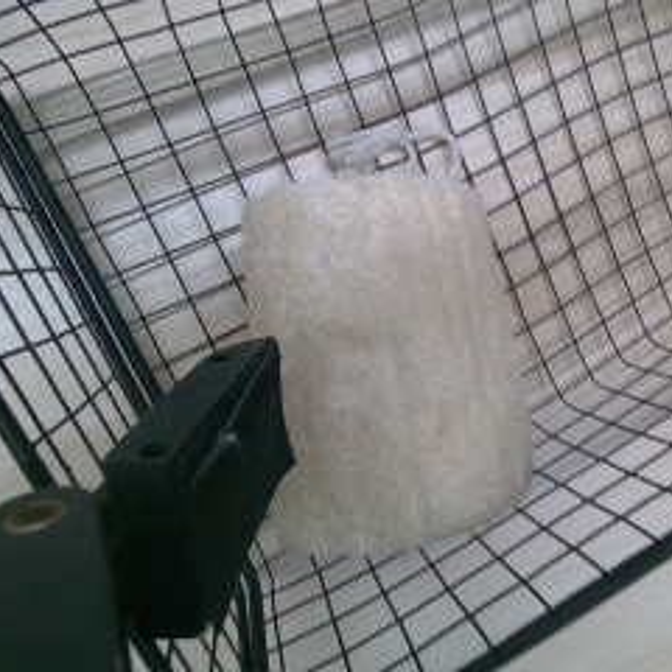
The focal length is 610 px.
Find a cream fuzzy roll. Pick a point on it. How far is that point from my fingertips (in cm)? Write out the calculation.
Where the fingertips would meet: at (486, 371), depth ≈ 11.2 cm
Cream fuzzy roll: at (379, 303), depth ≈ 12.1 cm
Ahead = object depth - fingertip depth = 12.1 - 11.2 = 0.9 cm
Right of the fingertips ≈ -2.0 cm
Down from the fingertips ≈ -1.3 cm
Straight-line distance = √(ahead² + right² + down²) = √(0.9² + (-2.0)² + (-1.3)²) = 2.5 cm
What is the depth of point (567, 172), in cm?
19.8
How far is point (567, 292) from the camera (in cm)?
20.1
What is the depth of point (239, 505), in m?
0.079
